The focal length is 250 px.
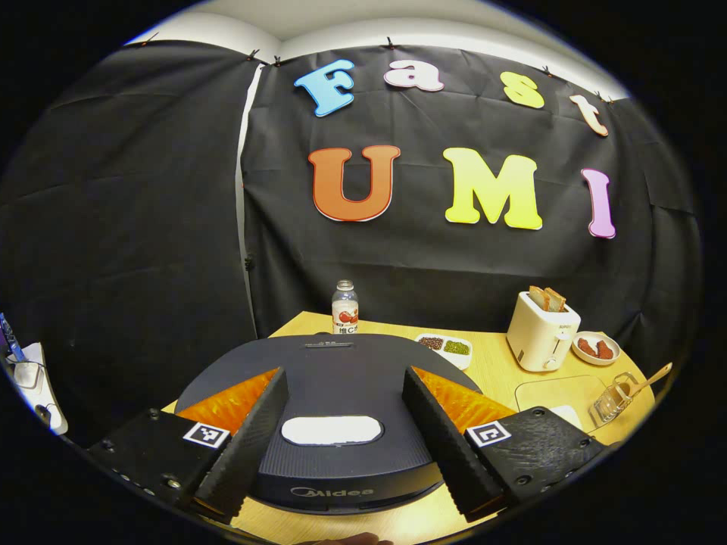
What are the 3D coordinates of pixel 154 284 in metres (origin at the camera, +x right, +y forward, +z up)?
(-0.677, 0.570, -0.042)

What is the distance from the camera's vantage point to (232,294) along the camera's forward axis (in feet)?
2.795

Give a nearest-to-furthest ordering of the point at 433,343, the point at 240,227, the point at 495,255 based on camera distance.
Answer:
the point at 433,343 → the point at 495,255 → the point at 240,227

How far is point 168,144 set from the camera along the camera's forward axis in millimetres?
489

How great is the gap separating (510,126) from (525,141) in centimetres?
8.0

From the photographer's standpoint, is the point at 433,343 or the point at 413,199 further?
the point at 413,199

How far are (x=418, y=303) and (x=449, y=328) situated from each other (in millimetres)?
149

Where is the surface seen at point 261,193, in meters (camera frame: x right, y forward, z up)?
(-0.376, 0.801, 0.337)

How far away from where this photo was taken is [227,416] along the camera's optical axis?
79mm

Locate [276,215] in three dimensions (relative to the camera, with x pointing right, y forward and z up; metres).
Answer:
(-0.308, 0.804, 0.234)

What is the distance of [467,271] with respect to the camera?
2.340ft

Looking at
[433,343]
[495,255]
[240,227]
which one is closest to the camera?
[433,343]

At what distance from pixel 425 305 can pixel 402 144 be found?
1.985 feet

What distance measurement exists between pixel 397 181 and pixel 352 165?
16.2cm

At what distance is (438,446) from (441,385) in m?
0.045

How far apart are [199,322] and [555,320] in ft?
3.509

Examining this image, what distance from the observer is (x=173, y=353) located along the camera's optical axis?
2.080 feet

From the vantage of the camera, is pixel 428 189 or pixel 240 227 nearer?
pixel 428 189

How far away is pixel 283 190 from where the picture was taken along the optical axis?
0.785 meters

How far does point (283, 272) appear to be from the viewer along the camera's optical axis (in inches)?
33.68

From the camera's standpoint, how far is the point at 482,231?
2.238ft

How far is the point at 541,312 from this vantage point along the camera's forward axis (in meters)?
0.413

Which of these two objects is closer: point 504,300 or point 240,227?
point 504,300
